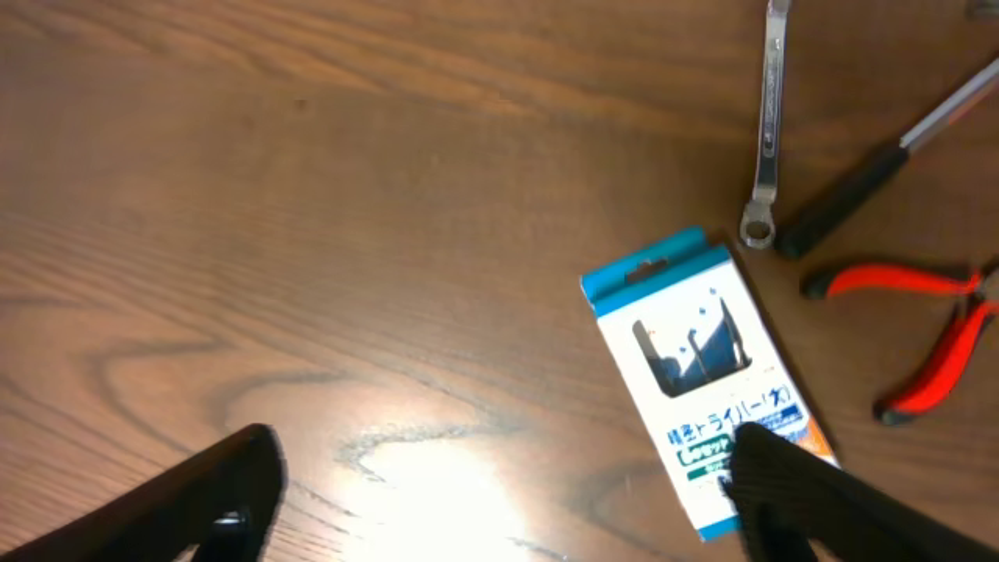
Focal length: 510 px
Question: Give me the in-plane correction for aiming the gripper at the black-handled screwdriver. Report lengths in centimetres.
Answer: 18.9 right, then 0.2 up

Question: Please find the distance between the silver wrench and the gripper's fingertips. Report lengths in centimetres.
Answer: 24.4

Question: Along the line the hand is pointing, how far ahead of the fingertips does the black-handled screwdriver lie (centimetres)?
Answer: 19.2

